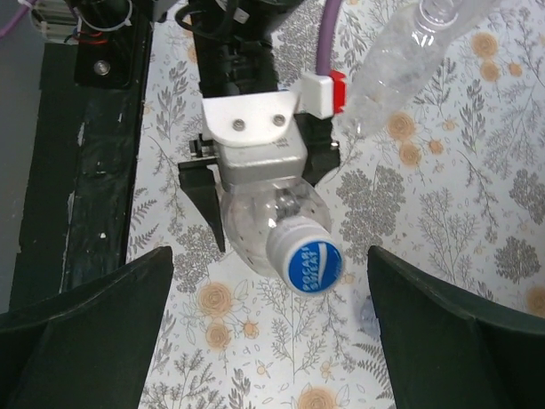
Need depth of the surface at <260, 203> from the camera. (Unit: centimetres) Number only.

18.4

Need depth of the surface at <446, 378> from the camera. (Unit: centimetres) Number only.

8.1

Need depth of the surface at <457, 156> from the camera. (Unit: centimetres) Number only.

46.5

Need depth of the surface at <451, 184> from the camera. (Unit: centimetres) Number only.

45.7

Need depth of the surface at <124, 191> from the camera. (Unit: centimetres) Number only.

42.7

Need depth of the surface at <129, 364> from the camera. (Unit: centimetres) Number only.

10.4

